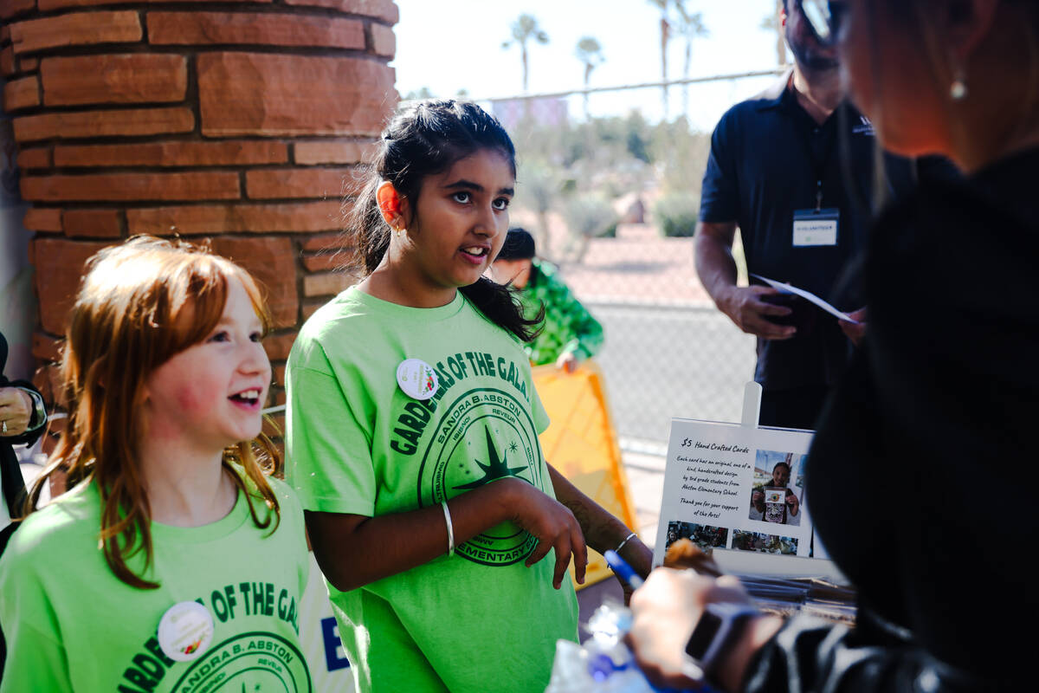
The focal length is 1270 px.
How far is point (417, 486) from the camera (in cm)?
184.1
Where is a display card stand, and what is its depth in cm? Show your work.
Pixel: (732, 499)
Opposite edges: (680, 420), (836, 584)
Size in pixels = sqrt((836 - 680)^2 + (584 - 420)^2) = 226 px
Actual size: about 31.3 cm
Distance = focal length * actual size / size in pixels = 1270 * 31.3 / 226 = 175.9 cm
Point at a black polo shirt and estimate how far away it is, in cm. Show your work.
Pixel: (765, 206)
Opposite edges: (778, 84), (816, 384)
Size in pixels = sqrt((816 - 778)^2 + (384 - 84)^2) = 302 px
Actual size: about 62.3 cm
Distance = focal length * actual size / size in pixels = 1270 * 62.3 / 302 = 262.0 cm
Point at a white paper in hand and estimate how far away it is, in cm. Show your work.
Pixel: (806, 297)
Opposite edges: (751, 275), (858, 323)
Size in pixels = sqrt((858 - 751)^2 + (323 - 275)^2) = 117 px
Actual size: about 21.2 cm
Distance = focal length * actual size / size in pixels = 1270 * 21.2 / 117 = 230.1 cm
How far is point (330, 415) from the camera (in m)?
1.798
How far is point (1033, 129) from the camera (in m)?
1.186
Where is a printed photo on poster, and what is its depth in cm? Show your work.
Pixel: (777, 488)
Opposite edges: (776, 524), (778, 452)
Size in pixels = sqrt((778 - 776)^2 + (524 - 452)^2) = 72 px
Actual size: about 9.9 cm
Distance = focal length * actual size / size in pixels = 1270 * 9.9 / 72 = 174.6 cm
